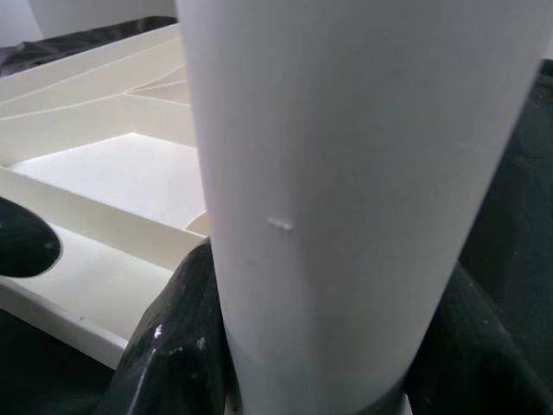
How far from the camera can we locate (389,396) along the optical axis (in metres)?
0.062

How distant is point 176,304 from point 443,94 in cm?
5.2

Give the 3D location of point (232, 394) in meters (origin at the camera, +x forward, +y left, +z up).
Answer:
(0.068, 0.009, -0.038)

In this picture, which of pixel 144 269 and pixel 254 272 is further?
pixel 144 269

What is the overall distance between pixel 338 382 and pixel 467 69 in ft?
0.162

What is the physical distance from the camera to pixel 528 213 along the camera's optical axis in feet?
0.650

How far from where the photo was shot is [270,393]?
0.197 ft

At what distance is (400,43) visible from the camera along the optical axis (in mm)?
40

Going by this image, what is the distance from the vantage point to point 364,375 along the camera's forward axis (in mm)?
56

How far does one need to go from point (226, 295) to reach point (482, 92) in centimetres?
4.7

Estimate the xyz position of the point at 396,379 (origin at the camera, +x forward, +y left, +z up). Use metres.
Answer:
(0.061, -0.021, -0.031)

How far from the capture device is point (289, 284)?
0.051m

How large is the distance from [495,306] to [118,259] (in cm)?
16.5

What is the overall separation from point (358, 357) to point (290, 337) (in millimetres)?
11

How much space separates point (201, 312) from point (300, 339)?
0.018 metres

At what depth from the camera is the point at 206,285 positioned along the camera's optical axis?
0.064 metres

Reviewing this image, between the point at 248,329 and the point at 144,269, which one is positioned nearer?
the point at 248,329

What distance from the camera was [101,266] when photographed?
0.172 metres

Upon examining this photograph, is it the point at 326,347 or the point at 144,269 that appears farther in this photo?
the point at 144,269

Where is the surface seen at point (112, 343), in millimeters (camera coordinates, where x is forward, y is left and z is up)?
(97, 46, -40)

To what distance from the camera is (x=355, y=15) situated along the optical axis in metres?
0.039
